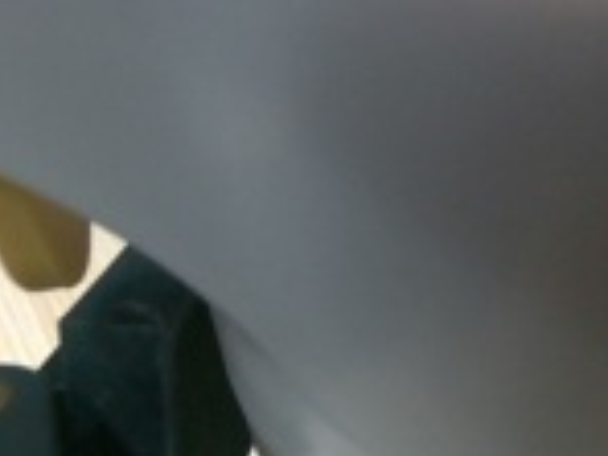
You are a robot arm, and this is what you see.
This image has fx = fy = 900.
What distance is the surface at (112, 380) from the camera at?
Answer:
7.7 cm.
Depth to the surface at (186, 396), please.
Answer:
7.9 cm.
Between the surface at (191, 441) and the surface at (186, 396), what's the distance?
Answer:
0.4 cm.
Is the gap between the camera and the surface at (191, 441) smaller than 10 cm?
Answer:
Yes.
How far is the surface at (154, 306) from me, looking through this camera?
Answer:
7.9 cm.
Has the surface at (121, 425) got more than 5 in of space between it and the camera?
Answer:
No.
